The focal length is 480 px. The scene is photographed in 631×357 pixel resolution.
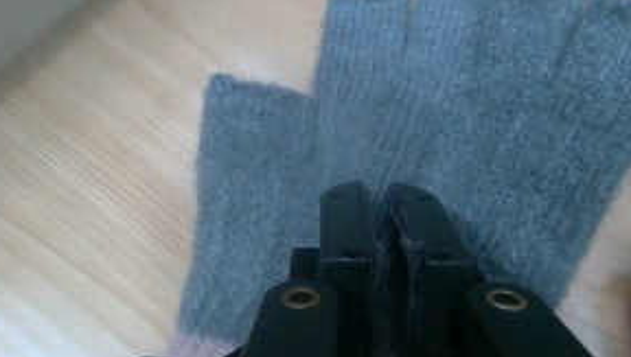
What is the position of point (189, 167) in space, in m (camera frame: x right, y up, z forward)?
(-0.041, 0.003, 0.156)

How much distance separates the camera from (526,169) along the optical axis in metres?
0.109

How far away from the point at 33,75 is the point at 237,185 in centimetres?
9.5

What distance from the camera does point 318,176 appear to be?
136 mm

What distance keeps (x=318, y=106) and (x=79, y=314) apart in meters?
0.095

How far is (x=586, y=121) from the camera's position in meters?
0.107

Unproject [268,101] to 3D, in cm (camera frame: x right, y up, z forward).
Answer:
(-1.5, 2.5, 15.6)

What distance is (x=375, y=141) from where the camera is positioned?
0.433ft

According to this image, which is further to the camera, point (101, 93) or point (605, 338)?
point (101, 93)

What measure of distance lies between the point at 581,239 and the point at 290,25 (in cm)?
12.4

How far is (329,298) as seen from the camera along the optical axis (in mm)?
70

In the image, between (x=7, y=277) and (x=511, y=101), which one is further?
(x=7, y=277)

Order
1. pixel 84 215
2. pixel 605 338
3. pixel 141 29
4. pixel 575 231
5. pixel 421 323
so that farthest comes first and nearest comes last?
pixel 141 29
pixel 84 215
pixel 605 338
pixel 575 231
pixel 421 323

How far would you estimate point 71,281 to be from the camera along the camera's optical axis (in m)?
0.141

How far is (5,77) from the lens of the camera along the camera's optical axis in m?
0.174

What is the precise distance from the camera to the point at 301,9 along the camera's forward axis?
0.605 ft

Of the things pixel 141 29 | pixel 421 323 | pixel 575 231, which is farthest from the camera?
pixel 141 29

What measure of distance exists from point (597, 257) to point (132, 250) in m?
0.141

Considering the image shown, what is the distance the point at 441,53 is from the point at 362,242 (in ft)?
0.254

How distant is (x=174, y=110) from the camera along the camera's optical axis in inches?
6.54

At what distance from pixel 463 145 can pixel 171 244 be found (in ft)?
0.294

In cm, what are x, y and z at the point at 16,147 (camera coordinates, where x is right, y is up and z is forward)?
(-10.0, 1.0, 16.2)

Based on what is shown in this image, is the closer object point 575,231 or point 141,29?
point 575,231
